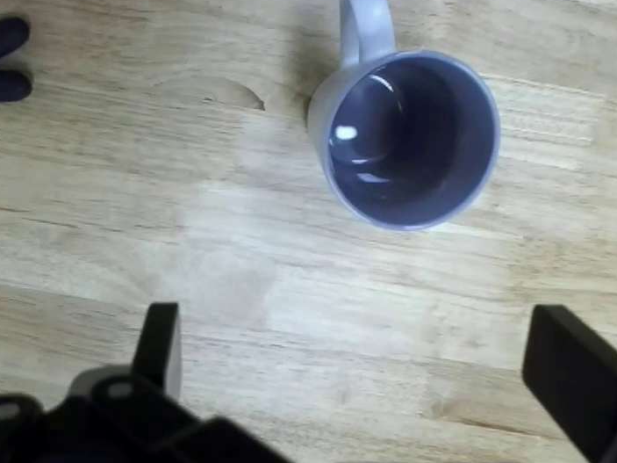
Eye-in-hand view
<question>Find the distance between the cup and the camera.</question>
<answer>415 mm.</answer>
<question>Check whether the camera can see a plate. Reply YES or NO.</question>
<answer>NO.</answer>
